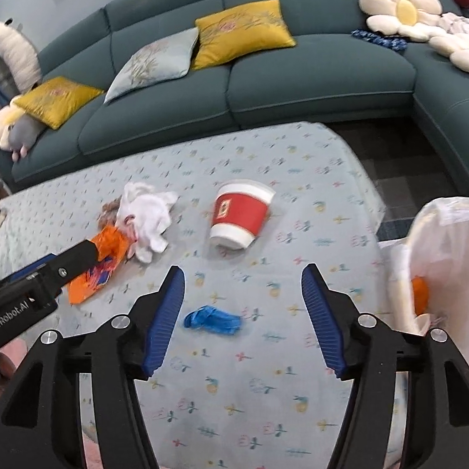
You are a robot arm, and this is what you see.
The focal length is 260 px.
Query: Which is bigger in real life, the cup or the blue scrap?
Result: cup
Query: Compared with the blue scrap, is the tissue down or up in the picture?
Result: up
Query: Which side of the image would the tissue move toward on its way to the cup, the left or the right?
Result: right
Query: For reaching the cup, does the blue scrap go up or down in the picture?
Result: up
